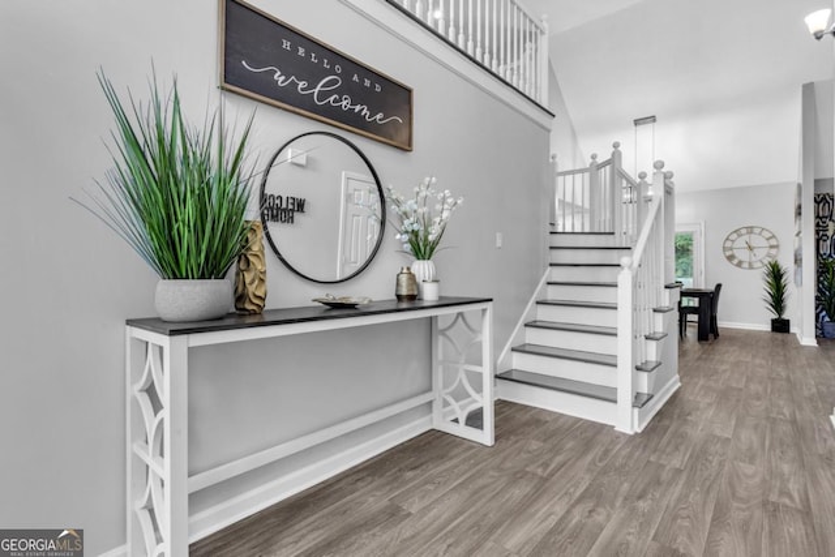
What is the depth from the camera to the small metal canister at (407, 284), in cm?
226.0
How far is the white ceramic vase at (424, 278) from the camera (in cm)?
233.0
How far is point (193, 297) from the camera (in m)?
1.299
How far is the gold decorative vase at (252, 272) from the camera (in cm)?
158.7
